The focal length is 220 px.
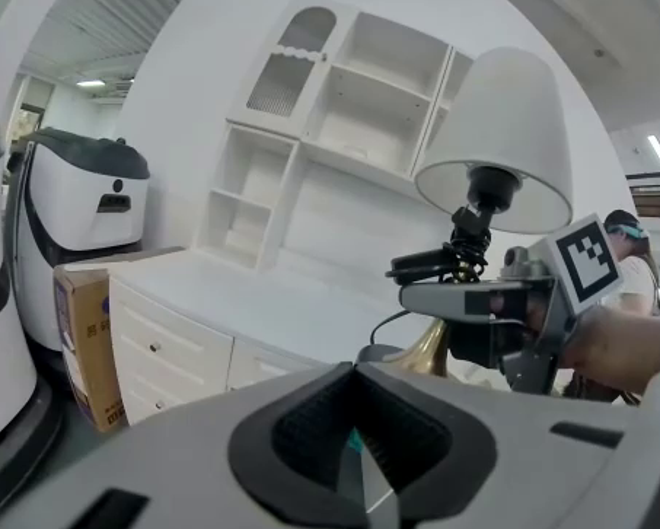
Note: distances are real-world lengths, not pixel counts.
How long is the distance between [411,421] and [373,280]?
968 millimetres

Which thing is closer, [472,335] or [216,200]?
[472,335]

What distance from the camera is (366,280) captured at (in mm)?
1018

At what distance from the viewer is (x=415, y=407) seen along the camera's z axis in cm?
6.4

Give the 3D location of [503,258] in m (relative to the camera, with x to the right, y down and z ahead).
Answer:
(0.922, -0.029, 0.962)

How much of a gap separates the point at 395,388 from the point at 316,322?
533mm

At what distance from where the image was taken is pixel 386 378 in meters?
0.089

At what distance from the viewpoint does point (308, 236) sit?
1.003m

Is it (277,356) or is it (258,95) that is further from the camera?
(258,95)

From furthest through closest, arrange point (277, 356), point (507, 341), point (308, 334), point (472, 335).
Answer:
point (308, 334) → point (277, 356) → point (472, 335) → point (507, 341)

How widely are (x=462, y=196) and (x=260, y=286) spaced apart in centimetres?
63.3

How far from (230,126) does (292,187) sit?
1.056 ft

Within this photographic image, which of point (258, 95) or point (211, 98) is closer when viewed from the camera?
point (258, 95)

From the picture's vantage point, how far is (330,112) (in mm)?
879

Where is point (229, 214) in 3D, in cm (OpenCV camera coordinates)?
(-46.5, -22.5, 96.8)

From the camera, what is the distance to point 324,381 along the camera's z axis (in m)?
0.090

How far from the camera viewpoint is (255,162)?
0.959m

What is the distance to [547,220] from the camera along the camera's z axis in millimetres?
172

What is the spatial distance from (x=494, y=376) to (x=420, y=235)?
909mm

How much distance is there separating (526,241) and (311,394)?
4.574 ft

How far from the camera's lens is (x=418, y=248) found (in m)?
0.974

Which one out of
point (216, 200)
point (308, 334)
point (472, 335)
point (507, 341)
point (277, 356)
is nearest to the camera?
point (507, 341)

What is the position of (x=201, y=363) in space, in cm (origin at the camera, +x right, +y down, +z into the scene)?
(-30.3, 23.0, 46.1)
